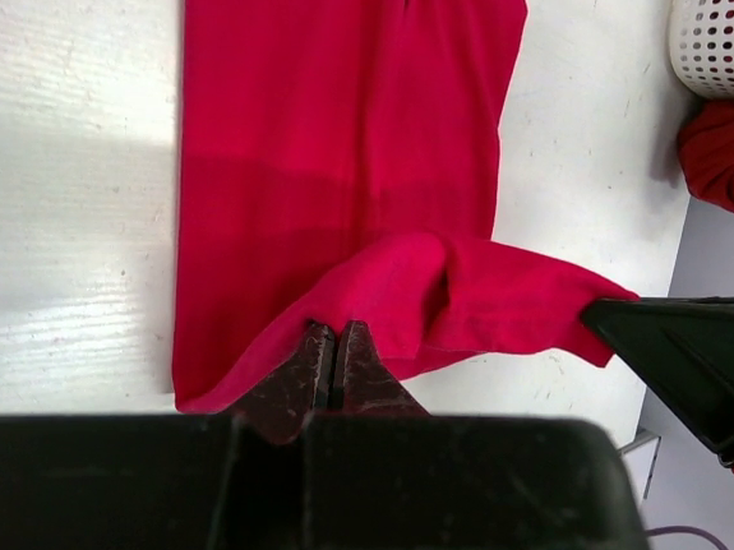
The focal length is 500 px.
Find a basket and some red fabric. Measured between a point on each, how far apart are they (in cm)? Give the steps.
Basket: pixel (725, 3), depth ≈ 40.1 cm
Red fabric: pixel (729, 146), depth ≈ 43.6 cm
Offset in the image plane ≈ 11.0 cm
Depth offset = 43.6 - 40.1 = 3.5 cm
Distance = √(offset in the image plane² + depth offset²) = √(11.0² + 3.5²) = 11.5 cm
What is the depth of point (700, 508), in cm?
63.2
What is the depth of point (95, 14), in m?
0.184
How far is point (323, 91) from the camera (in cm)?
24.2
